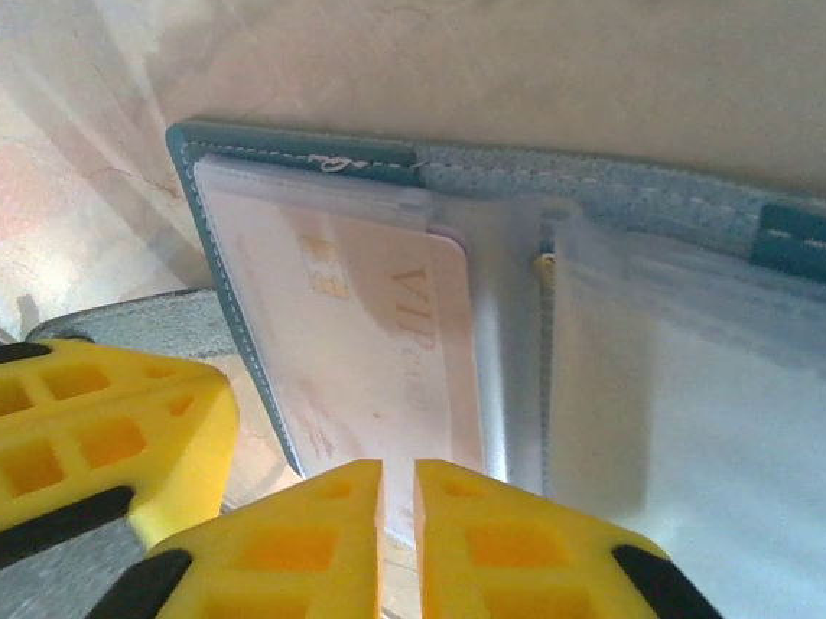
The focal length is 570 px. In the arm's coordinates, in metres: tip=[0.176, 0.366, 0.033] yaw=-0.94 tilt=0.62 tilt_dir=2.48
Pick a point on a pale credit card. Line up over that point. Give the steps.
Pale credit card: at (358, 309)
Spot straight below the gripper: (435, 438)
Offset right in the image ≈ -0.016 m
Offset up in the image ≈ 0.022 m
Image right, in the arm's axes = (cos(yaw), sin(yaw)) = (cos(-0.94), sin(-0.94)) = (0.590, -0.808)
Image up, in the arm's axes = (-sin(yaw), cos(yaw)) = (0.808, 0.590)
Move = offset right * image right + offset up * image up = -0.016 * (0.590, -0.808) + 0.022 * (0.808, 0.590) = (0.008, 0.026) m
Target = tip + move = (0.176, 0.366) + (0.008, 0.026) = (0.184, 0.392) m
Distance to move = sqrt(0.008^2 + 0.026^2) = 0.027 m
Lined up to begin with (within 0.02 m)? 0.027 >= 0.02, so no
